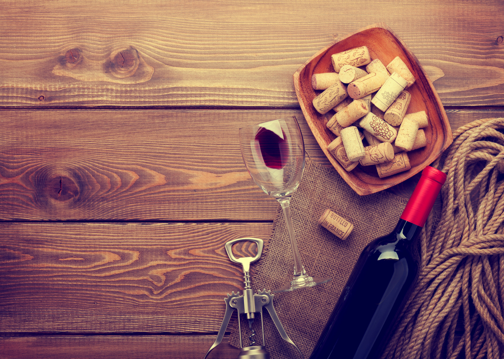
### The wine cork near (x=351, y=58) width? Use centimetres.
2.0 centimeters

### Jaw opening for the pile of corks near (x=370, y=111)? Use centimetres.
11.7 centimeters

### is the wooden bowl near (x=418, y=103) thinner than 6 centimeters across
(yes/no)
no

